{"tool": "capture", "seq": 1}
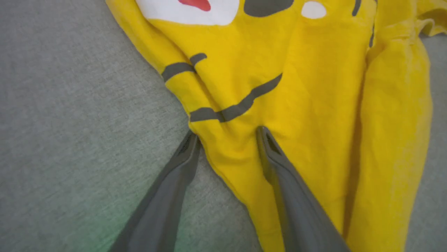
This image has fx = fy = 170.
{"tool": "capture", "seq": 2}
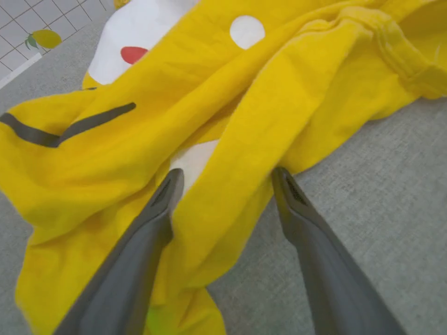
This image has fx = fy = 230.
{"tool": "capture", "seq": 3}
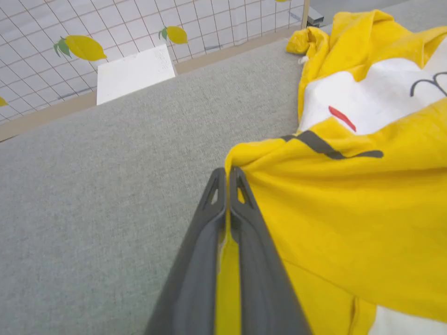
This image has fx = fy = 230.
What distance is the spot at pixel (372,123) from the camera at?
0.161 metres
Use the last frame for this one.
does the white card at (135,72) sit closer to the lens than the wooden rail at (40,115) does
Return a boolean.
true
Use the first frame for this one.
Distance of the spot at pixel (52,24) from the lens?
0.090 metres
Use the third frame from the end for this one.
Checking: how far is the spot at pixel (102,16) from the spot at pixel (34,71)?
0.049 metres
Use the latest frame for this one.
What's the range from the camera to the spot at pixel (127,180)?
0.181 metres
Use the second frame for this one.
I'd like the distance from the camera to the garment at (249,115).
0.089 metres
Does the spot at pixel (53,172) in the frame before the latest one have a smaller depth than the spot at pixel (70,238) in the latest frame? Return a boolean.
true
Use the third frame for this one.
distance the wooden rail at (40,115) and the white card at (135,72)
0.387 metres
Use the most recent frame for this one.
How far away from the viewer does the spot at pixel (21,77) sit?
0.601 metres
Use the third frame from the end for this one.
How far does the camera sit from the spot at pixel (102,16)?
0.100 metres
